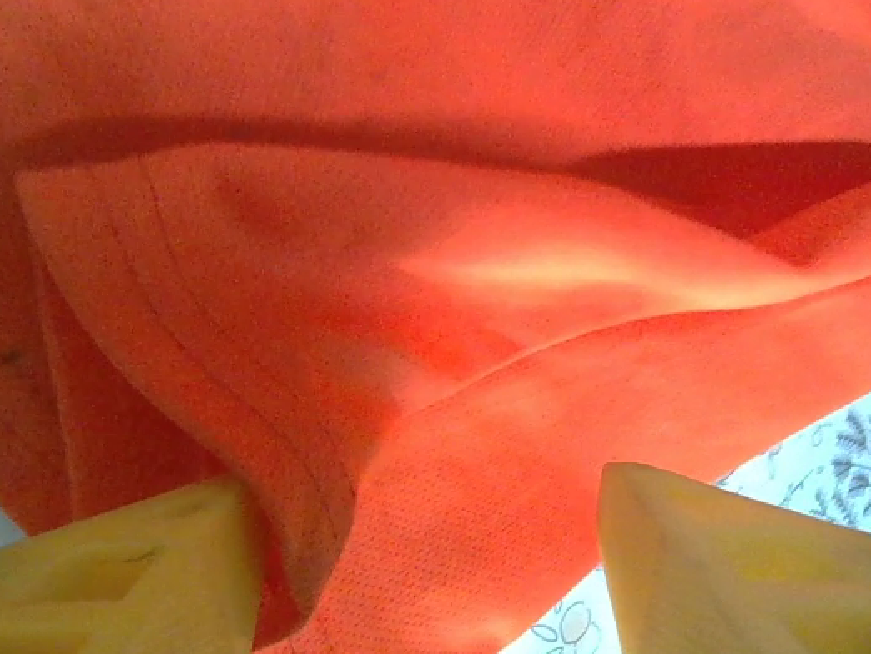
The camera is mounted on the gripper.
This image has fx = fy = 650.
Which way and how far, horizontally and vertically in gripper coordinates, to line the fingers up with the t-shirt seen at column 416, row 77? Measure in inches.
0.1 in left / 1.9 in up
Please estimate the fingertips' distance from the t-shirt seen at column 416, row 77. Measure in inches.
Approx. 3.0 in
